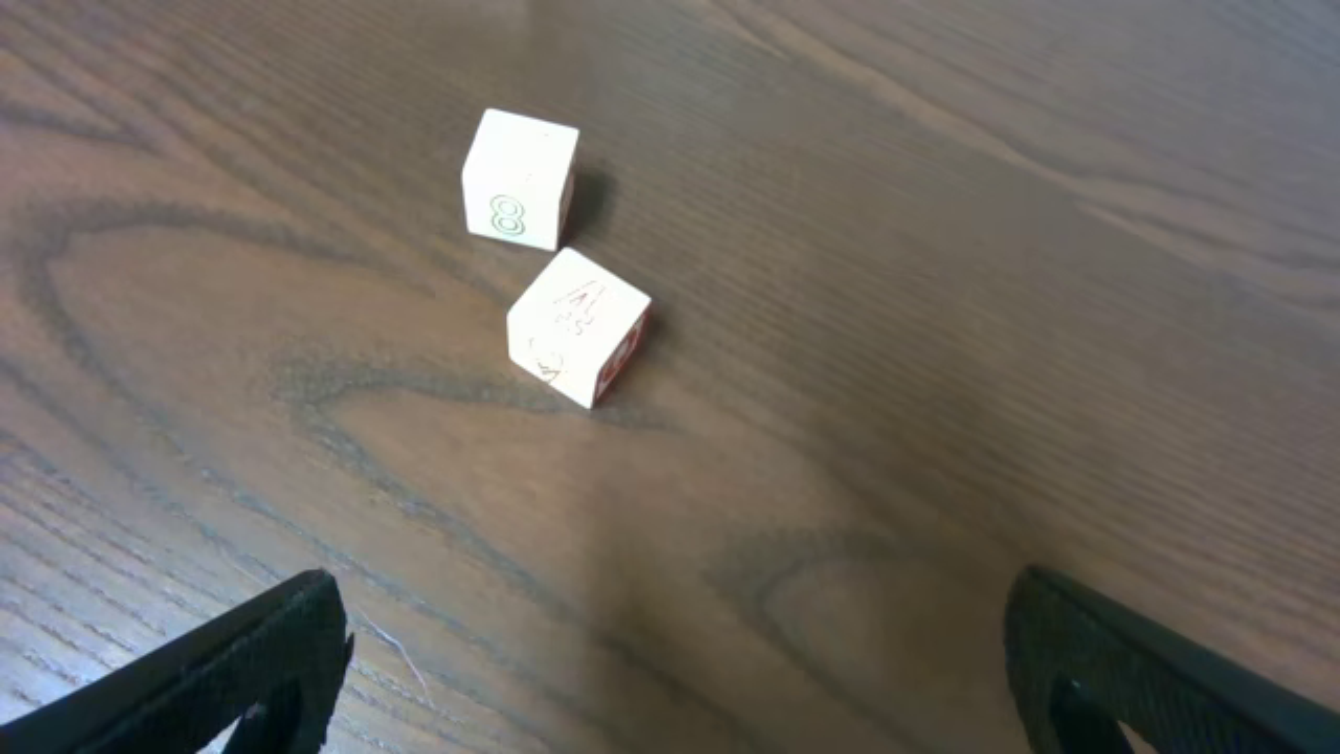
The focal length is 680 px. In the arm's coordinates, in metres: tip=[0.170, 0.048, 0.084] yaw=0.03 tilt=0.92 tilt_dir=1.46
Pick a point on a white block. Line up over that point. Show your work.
White block: at (578, 313)
Spot straight below the gripper: (602, 670)
Gap right in the picture ≈ -0.013 m
Gap up in the picture ≈ 0.087 m
Picture right, in the arm's axes = (cos(yaw), sin(yaw)) = (cos(0.03), sin(0.03)) = (1.000, 0.030)
Picture up, in the arm's axes = (-sin(yaw), cos(yaw)) = (-0.030, 1.000)
Move = gap right × picture right + gap up × picture up = -0.013 × (1.000, 0.030) + 0.087 × (-0.030, 1.000) = (-0.016, 0.087) m
Goal = tip + move = (0.170, 0.048) + (-0.016, 0.087) = (0.154, 0.135) m
Length of the move = √((-0.016)² + 0.087²) = 0.088 m
Already lined up (within 0.02 m)? 0.088 ≥ 0.02, so no
